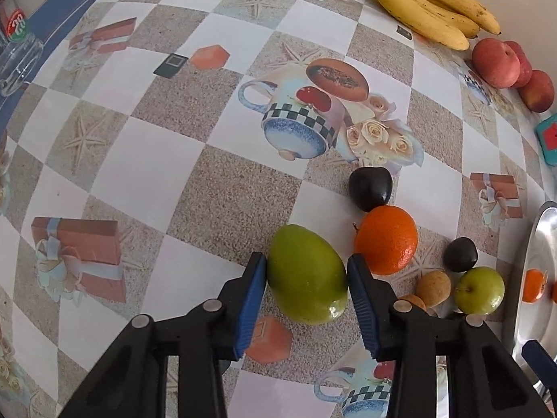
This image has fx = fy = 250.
Measured side to side, is the green fruit at (305, 270) larger than 6 cm? (Y/N)
N
Can you estimate how far the tangerine at (385, 239) is from the green fruit at (305, 270)? Report lengths in cm. Leave out the unit.
4.5
Estimate the distance between the camera and the green fruit at (305, 270). Report lengths in cm. Leave out the unit.
10.6
Quick one: depth of the tangerine at (385, 239)? Report lengths in cm. Leave out the unit.
12.0
